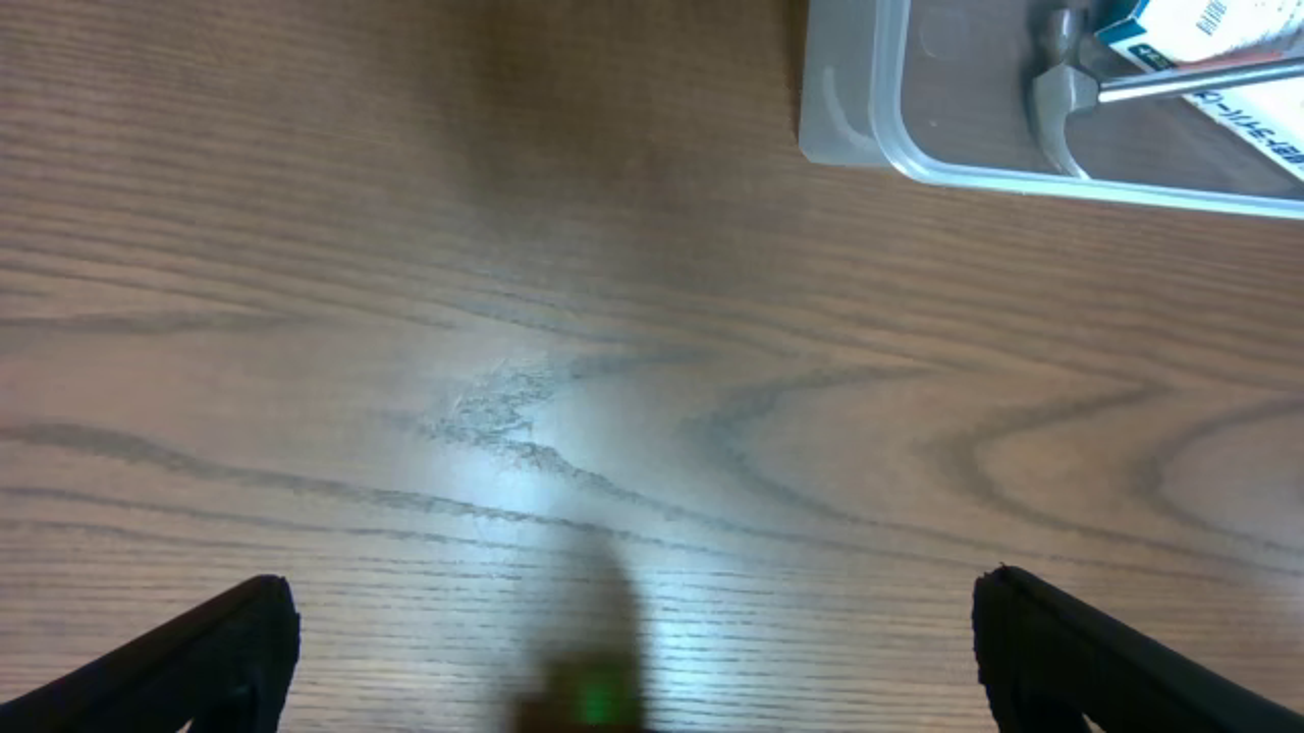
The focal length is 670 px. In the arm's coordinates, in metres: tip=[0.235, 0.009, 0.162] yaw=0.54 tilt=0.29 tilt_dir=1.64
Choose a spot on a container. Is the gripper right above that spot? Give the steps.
Container: pixel (921, 64)
Going straight down, the gripper lands at: (597, 365)
Error right in the picture ≈ 0.125 m
Error up in the picture ≈ 0.117 m
Picture right, in the arm's axes = (cos(yaw), sin(yaw)) = (cos(0.54), sin(0.54)) = (0.858, 0.514)
Picture up, in the arm's axes = (-sin(yaw), cos(yaw)) = (-0.514, 0.858)
Move = error right × picture right + error up × picture up = 0.125 × (0.858, 0.514) + 0.117 × (-0.514, 0.858) = (0.047, 0.165) m
Target = tip + move = (0.235, 0.009) + (0.047, 0.165) = (0.282, 0.174) m
Distance to move = √(0.047² + 0.165²) = 0.172 m
Lined up (within 0.02 m)? 0.172 ≥ 0.02, so no
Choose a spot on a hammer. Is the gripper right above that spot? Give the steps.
Hammer: pixel (1066, 92)
Going straight down, the gripper lands at: (597, 365)
Error right in the picture ≈ 0.186 m
Error up in the picture ≈ 0.109 m
Picture right, in the arm's axes = (cos(yaw), sin(yaw)) = (cos(0.54), sin(0.54)) = (0.858, 0.514)
Picture up, in the arm's axes = (-sin(yaw), cos(yaw)) = (-0.514, 0.858)
Move = error right × picture right + error up × picture up = 0.186 × (0.858, 0.514) + 0.109 × (-0.514, 0.858) = (0.104, 0.189) m
Target = tip + move = (0.235, 0.009) + (0.104, 0.189) = (0.339, 0.198) m
Distance to move = √(0.104² + 0.189²) = 0.216 m
Lined up (within 0.02 m)? 0.216 ≥ 0.02, so no
